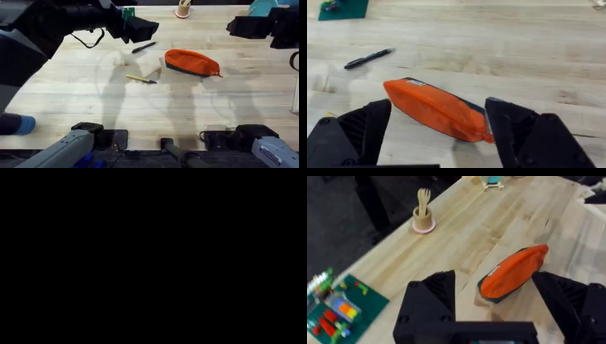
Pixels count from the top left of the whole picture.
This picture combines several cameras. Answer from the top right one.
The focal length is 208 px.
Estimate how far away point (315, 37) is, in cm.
62.4
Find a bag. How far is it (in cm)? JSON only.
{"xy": [434, 108], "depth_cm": 38.0}
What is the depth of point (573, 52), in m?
0.437
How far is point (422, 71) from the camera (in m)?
0.508
